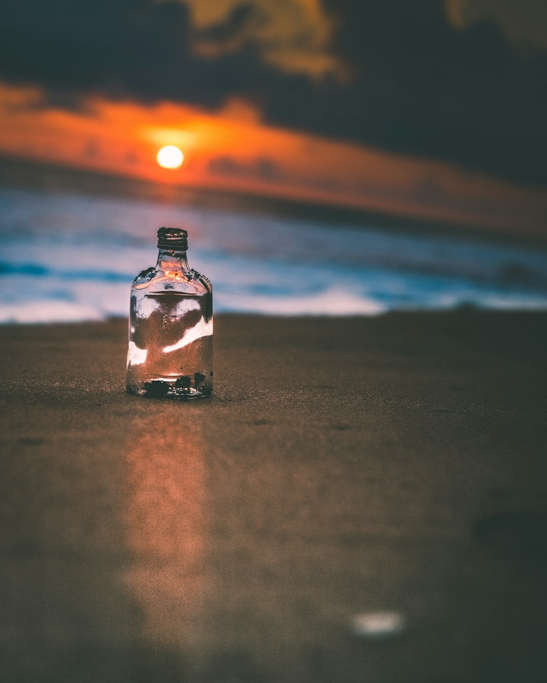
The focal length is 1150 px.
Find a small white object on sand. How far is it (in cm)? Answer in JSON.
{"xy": [378, 624], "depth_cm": 63.4}
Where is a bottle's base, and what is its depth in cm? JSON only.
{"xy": [169, 390], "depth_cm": 99.8}
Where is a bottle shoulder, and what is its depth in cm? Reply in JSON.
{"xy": [172, 281], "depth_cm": 100.9}
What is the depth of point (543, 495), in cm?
76.6
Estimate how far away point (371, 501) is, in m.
0.75
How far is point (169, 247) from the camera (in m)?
0.99
